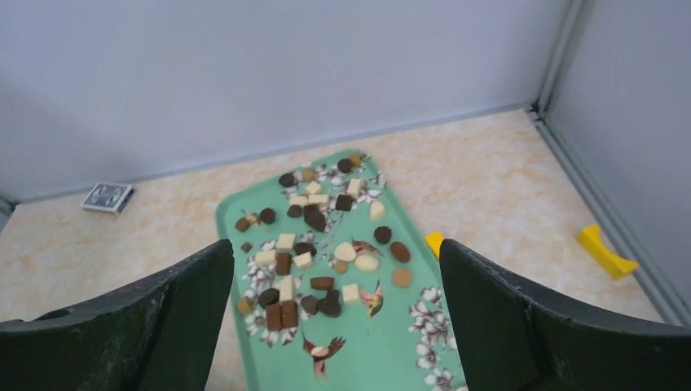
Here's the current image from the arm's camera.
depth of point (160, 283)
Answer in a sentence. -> The estimated depth of point (160, 283) from the camera is 94 mm.
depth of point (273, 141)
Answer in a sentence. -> The estimated depth of point (273, 141) from the camera is 731 mm.
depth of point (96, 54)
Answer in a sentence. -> The estimated depth of point (96, 54) from the camera is 550 mm.
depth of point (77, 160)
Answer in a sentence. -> The estimated depth of point (77, 160) from the camera is 716 mm.
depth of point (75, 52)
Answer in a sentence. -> The estimated depth of point (75, 52) from the camera is 543 mm.
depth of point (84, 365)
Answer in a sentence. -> The estimated depth of point (84, 365) from the camera is 62 mm.
